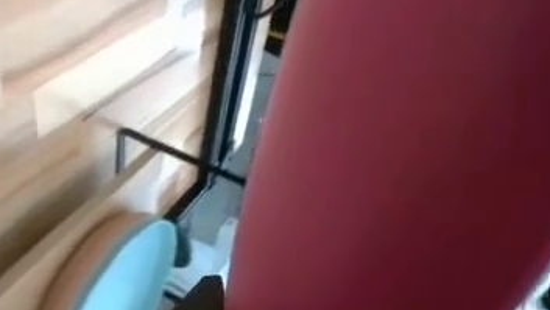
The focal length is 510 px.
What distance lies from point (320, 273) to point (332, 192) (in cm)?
1.1

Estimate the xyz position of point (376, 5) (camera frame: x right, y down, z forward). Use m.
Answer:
(0.012, -0.018, 0.065)

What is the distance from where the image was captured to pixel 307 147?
7.2cm

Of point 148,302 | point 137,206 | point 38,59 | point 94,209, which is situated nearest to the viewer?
point 38,59

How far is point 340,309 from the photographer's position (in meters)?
0.067

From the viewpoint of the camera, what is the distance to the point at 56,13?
1.039 feet

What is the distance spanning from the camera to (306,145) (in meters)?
0.072

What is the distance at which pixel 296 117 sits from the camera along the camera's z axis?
75 millimetres

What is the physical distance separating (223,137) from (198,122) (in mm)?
75

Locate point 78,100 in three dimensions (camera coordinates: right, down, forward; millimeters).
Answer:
(-150, -42, 374)

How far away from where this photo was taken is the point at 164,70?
49.2 centimetres

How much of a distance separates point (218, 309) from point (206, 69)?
0.525m

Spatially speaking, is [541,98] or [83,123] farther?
[83,123]

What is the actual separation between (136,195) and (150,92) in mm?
106

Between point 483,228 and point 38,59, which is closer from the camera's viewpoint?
point 483,228

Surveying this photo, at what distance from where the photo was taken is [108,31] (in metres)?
0.378

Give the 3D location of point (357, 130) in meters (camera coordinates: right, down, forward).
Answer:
(0.010, -0.003, 0.066)

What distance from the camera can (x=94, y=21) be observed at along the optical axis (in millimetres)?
357

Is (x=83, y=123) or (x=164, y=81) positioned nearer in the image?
(x=83, y=123)

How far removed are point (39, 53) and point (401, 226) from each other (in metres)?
0.310

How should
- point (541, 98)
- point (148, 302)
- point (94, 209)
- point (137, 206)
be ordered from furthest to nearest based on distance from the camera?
1. point (148, 302)
2. point (137, 206)
3. point (94, 209)
4. point (541, 98)

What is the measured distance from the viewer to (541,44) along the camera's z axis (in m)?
0.055
